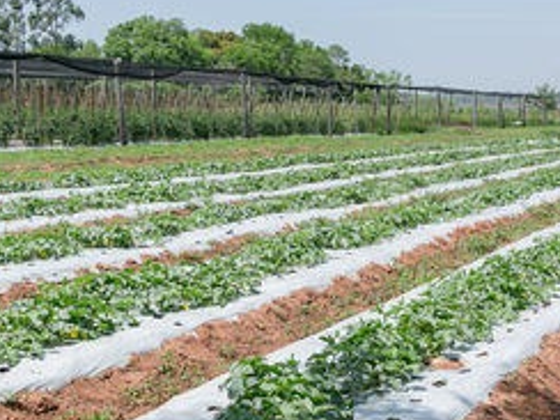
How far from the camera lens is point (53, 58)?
22.1 m

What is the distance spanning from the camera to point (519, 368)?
21.9 ft

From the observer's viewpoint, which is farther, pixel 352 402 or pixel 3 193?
pixel 3 193

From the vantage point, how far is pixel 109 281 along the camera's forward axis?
7.45 meters

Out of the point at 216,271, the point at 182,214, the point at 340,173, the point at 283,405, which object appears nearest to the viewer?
the point at 283,405

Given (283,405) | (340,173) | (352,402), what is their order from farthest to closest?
(340,173)
(352,402)
(283,405)

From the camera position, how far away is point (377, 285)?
9568 millimetres

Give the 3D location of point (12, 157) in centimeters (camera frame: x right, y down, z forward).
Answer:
(-727, -145, 2017)

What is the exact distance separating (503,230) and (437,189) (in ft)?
16.9

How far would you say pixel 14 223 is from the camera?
428 inches

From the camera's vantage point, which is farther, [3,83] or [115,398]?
[3,83]

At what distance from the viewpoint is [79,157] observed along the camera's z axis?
70.0 feet

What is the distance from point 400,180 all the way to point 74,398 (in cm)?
1441

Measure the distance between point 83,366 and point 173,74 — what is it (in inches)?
1007

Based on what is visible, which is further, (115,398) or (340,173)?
(340,173)

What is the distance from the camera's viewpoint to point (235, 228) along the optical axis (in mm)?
11832

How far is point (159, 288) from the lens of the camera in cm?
757

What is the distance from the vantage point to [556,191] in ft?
64.1

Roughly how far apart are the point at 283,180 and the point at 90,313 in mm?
11025

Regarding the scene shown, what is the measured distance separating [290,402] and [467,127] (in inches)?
2419

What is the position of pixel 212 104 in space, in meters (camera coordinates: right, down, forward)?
(-3.75, -5.68, 41.63)

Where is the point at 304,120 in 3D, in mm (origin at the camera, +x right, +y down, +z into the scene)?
(1277, -5184, 45683)

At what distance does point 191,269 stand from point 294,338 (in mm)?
1650
